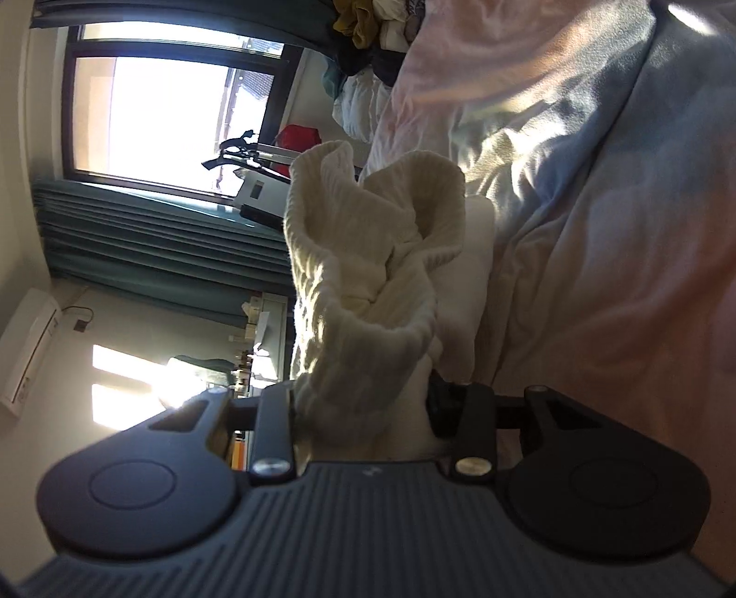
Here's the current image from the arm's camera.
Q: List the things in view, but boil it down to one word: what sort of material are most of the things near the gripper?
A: Fabric
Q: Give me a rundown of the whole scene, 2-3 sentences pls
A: The view is turned sideways, showing a sunlit bedroom with a bright window, dark teal curtains and a white air conditioner on the wall. A cream ribbed piece of fabric is bunched up at the black gripper, beside a soft pink and bluish bedcover. More clothes are piled near the window, and a cluttered surface sits by the far wall.
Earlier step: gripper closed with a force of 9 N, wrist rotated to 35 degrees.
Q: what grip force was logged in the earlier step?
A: The logged grip force was 9 N.
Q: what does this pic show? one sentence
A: A black gripper with cream-coloured cloth bunched up at its jaws, over a bed in a sunlit room.
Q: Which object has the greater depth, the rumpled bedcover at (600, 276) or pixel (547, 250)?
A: Pixel (547, 250)
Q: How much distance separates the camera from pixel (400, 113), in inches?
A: 18.2 inches
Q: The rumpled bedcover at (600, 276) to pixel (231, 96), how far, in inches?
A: 72.0 inches
